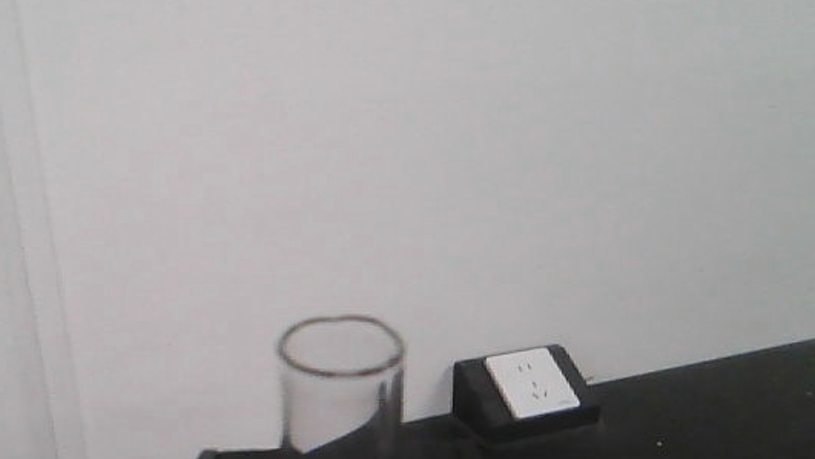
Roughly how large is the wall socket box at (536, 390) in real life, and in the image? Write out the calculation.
Actual size ≈ 15.4 cm
Endpoints: (453, 406), (583, 382)
Apparent size = √((583 − 453)² + (406 − 382)²) = 132 px
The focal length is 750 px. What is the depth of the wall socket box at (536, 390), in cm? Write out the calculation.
Distance from the camera = focal length × actual size / apparent size = 750 × 15.4 / 132 = 87.5 cm
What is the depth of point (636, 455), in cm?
81.9
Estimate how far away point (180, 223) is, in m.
0.72
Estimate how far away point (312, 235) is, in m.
0.78
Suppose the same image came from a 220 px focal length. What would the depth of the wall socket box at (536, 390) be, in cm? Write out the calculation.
Distance from the camera = focal length × actual size / apparent size = 220 × 15.4 / 132 = 25.7 cm
